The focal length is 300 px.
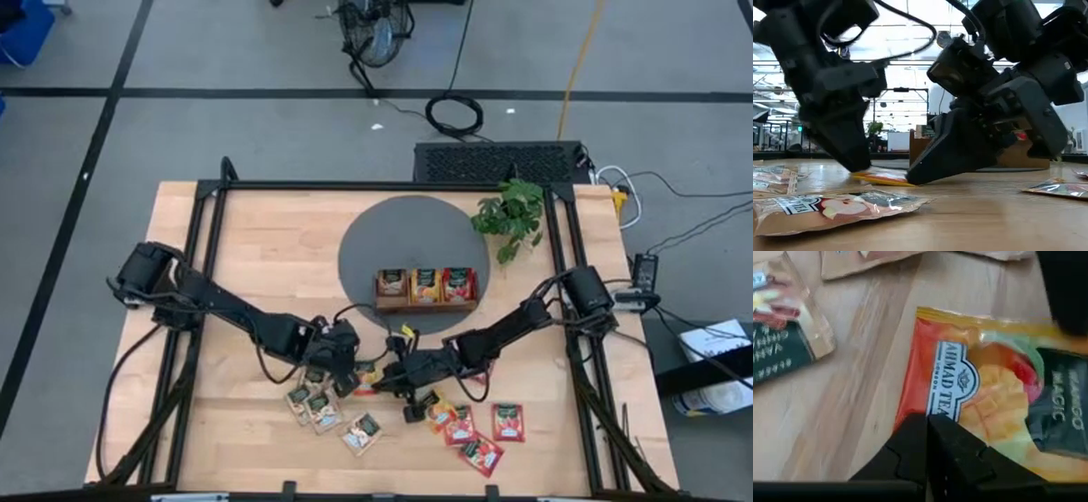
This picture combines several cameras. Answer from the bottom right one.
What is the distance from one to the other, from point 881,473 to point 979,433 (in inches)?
2.13

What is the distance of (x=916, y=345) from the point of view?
0.121m

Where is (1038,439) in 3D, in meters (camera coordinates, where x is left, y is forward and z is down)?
(-0.040, 0.108, 0.022)

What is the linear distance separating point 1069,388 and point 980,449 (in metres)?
0.059

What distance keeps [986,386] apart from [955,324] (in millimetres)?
30

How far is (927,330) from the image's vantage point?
12.4 centimetres

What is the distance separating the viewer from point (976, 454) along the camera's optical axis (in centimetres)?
7.3

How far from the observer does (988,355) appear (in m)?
0.120

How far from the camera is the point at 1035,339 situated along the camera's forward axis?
125 millimetres

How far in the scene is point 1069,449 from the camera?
0.350 feet

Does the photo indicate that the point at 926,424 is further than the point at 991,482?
Yes

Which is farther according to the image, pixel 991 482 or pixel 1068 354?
pixel 1068 354

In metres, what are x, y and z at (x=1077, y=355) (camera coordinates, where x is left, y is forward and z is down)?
(-0.062, 0.123, -0.008)

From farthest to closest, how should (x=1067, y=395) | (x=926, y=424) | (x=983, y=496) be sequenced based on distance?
1. (x=1067, y=395)
2. (x=926, y=424)
3. (x=983, y=496)

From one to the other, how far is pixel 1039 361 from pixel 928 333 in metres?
0.045

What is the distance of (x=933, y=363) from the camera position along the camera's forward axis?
0.384 ft

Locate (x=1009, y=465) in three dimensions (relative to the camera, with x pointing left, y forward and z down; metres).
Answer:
(-0.019, 0.068, 0.020)

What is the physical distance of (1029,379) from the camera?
0.382 feet

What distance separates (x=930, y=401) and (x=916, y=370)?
0.014 metres

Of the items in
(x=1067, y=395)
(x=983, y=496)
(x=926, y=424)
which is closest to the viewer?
(x=983, y=496)

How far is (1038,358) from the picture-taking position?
12.0 centimetres

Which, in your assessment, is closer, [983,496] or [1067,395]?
[983,496]
